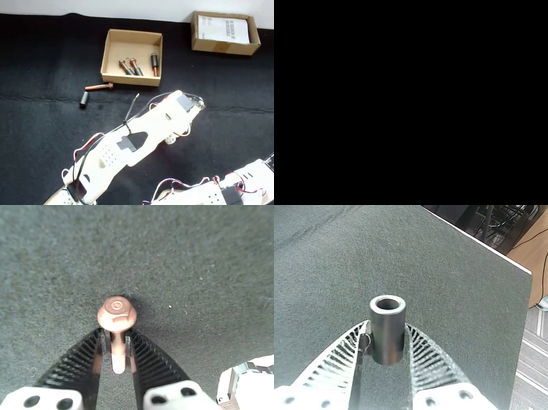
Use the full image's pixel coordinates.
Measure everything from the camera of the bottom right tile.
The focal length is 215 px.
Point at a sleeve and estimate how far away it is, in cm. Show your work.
Position in the image: (387, 340)
Endpoints: (371, 330), (404, 330)
Size in the image = 404 - 371 = 33 px
Physical size ≈ 1.7 cm
Depth = focal length × physical size / size in the image = 215 × 1.7 / 33 = 11.1 cm
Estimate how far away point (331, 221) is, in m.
0.31
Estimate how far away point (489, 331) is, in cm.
27.7
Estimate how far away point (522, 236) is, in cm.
125.5
